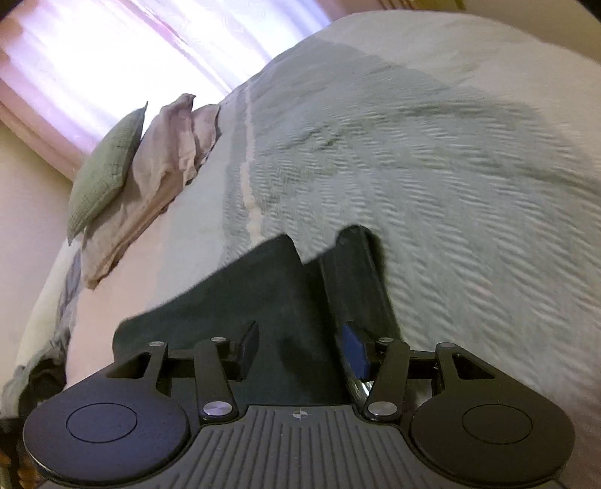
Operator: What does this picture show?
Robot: A black gripper is over a bed with a pale patterned cover, with dark cloth near its fingers and pillows by a bright curtained window.
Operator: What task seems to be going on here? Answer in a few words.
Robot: Handling dark cloth on a bed
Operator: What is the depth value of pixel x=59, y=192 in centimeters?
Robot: I'd estimate 160.6 centimeters.
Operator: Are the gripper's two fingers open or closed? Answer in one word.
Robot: Open
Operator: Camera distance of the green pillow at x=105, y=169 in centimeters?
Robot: Estimated at 67.8 centimeters.
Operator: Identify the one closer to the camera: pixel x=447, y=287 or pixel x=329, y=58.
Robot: Should be pixel x=447, y=287.
